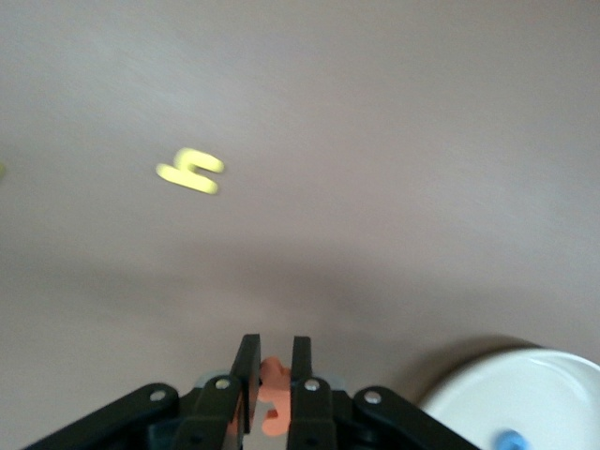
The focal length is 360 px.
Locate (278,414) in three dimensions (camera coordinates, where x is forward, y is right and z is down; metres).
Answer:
(0.150, -0.010, 0.079)

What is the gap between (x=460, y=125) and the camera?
0.837 ft

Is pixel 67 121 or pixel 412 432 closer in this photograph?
pixel 412 432

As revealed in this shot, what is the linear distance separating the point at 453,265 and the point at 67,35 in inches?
11.78

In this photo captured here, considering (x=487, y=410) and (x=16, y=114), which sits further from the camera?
(x=487, y=410)

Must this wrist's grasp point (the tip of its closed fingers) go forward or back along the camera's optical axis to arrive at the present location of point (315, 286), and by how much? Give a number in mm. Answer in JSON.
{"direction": "forward", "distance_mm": 95}

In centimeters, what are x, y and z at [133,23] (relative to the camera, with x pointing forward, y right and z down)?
(22.4, -10.5, -12.7)

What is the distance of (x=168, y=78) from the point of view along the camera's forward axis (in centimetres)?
23.0

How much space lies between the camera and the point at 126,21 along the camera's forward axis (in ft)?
0.734

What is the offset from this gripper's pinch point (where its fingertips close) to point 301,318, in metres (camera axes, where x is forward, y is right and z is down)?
(0.097, 0.010, 0.006)

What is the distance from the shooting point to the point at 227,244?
24.8cm

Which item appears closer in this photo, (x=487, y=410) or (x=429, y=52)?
(x=429, y=52)

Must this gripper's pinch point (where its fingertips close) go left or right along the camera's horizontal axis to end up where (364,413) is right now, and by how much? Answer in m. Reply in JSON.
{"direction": "right", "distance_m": 0.029}

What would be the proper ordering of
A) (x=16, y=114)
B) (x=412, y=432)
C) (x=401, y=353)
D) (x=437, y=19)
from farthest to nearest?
1. (x=401, y=353)
2. (x=437, y=19)
3. (x=16, y=114)
4. (x=412, y=432)

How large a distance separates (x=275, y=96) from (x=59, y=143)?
14.1cm

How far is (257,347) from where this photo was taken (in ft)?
0.490

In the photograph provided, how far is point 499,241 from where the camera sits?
269mm

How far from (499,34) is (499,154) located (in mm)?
82

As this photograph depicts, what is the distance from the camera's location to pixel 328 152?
24.8cm

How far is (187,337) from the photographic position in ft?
0.831

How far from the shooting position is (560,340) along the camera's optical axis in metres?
0.286

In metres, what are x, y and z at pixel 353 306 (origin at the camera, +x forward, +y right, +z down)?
(0.264, 0.037, 0.058)

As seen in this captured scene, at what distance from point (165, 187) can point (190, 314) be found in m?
0.088

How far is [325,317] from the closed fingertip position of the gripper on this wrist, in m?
0.103

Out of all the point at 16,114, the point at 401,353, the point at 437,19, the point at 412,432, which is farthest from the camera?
the point at 401,353

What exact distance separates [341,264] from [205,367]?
122 mm

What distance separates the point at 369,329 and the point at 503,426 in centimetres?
13.8
